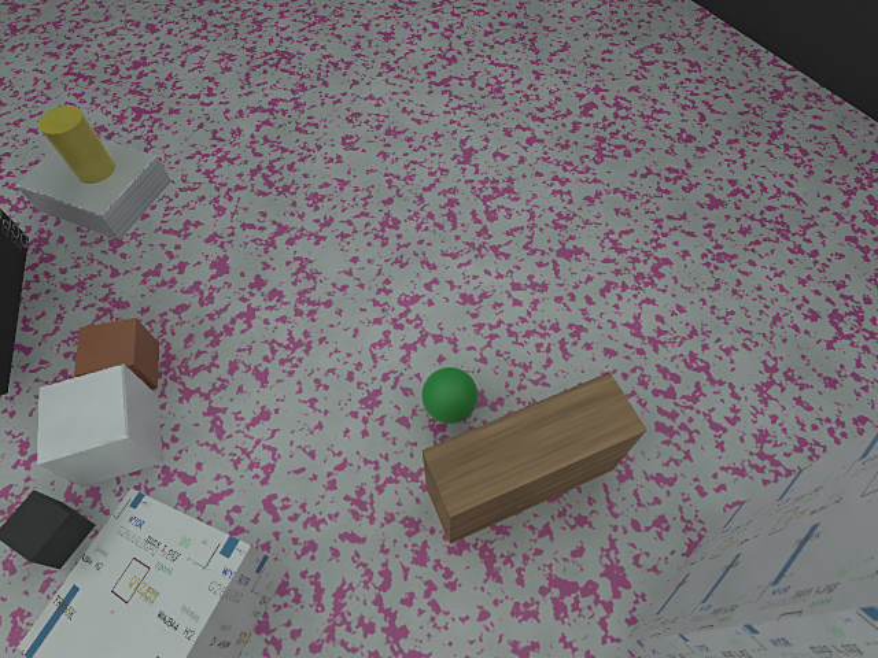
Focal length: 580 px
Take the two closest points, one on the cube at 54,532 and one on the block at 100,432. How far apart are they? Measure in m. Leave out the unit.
0.011

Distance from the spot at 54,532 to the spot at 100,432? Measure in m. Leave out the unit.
0.050

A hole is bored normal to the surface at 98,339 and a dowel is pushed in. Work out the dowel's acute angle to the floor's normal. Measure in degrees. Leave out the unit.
0

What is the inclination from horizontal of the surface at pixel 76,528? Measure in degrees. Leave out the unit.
90

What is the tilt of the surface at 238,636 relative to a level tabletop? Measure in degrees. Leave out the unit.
90

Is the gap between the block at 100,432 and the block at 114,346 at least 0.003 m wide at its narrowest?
yes

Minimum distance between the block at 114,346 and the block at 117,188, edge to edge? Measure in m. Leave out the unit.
0.089

